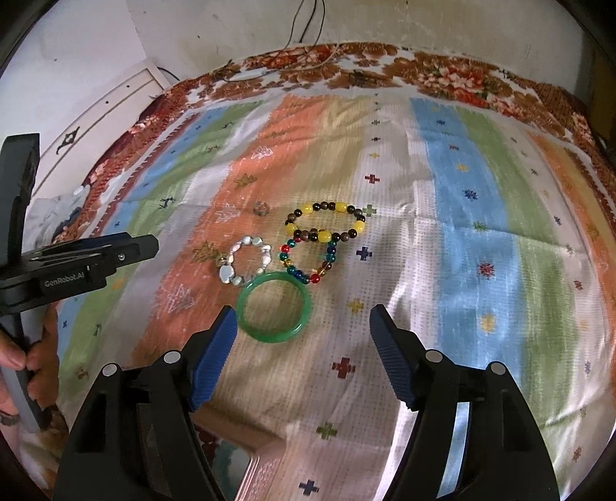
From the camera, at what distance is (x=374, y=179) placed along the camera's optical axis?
0.296 metres

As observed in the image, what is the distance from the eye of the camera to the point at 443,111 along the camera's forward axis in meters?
0.401

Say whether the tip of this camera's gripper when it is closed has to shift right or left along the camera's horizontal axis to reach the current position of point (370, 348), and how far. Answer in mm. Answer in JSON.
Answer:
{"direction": "right", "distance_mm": 54}

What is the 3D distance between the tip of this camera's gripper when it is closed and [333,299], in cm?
9.6

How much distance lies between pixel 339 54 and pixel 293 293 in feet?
2.780

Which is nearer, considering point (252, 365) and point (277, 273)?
point (252, 365)

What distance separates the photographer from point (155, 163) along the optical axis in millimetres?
469

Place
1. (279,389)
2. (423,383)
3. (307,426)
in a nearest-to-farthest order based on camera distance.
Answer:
(423,383)
(307,426)
(279,389)

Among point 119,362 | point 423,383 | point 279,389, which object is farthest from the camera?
point 119,362

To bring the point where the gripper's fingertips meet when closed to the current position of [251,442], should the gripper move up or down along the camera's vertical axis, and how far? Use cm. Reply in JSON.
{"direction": "down", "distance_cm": 8.8}

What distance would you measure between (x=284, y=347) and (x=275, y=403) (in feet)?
0.172

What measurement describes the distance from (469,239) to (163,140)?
761 millimetres

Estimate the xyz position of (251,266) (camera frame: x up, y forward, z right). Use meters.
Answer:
(-0.015, 0.257, -0.061)

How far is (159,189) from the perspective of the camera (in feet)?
1.275

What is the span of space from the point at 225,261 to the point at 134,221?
0.254 metres

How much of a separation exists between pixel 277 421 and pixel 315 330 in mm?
90

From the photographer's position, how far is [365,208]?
0.884 ft

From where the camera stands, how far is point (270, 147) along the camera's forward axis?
390 mm

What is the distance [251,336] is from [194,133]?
1.811 feet

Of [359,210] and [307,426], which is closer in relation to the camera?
[307,426]

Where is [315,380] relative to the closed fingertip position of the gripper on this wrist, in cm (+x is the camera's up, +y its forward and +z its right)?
(-7.3, 5.2, 0.6)

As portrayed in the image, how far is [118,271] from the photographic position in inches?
11.36

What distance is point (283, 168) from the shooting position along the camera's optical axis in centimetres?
34.8

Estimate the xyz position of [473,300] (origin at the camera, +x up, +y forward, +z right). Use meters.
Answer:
(-0.048, 0.191, 0.166)

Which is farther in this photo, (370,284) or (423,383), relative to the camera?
(370,284)

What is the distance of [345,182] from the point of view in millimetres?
300

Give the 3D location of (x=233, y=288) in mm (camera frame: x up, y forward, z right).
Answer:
(-39, 245, -79)
